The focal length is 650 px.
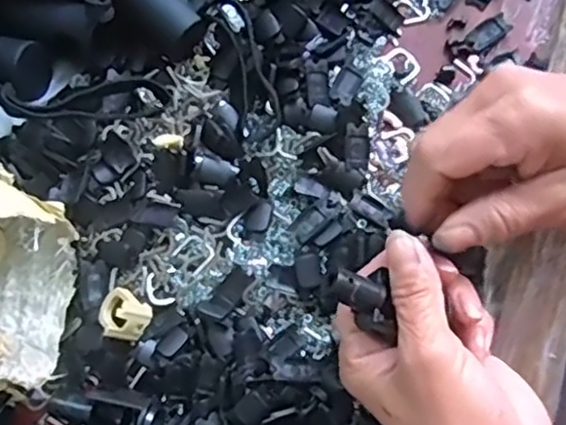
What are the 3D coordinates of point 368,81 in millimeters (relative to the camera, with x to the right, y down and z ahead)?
(46, -70, 348)

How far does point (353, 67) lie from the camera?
34.6cm

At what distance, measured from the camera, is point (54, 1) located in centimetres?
34.4

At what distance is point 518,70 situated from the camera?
0.847ft

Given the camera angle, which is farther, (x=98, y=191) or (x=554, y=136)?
(x=98, y=191)

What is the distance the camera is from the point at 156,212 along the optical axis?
33.7cm

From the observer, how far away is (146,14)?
350 millimetres

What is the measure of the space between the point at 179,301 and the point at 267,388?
0.065 m

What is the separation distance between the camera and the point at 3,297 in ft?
1.093

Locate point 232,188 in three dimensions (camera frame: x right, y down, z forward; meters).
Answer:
(-0.027, -0.013, 0.343)

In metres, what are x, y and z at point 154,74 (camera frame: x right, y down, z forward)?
(-0.070, -0.075, 0.355)

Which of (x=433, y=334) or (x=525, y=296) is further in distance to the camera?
(x=525, y=296)

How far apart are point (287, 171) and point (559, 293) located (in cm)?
15.0

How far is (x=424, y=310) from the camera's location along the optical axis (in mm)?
250

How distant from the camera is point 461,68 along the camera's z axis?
356mm

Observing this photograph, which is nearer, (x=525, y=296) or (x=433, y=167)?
(x=433, y=167)

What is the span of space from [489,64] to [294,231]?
0.142 meters

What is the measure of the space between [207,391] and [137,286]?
2.60 inches

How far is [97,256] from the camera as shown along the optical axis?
1.106ft

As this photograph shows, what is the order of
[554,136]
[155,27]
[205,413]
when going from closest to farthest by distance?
[554,136]
[205,413]
[155,27]

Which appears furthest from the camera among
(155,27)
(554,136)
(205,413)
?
(155,27)

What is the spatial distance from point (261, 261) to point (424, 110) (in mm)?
121

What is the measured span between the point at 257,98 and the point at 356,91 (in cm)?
5.3
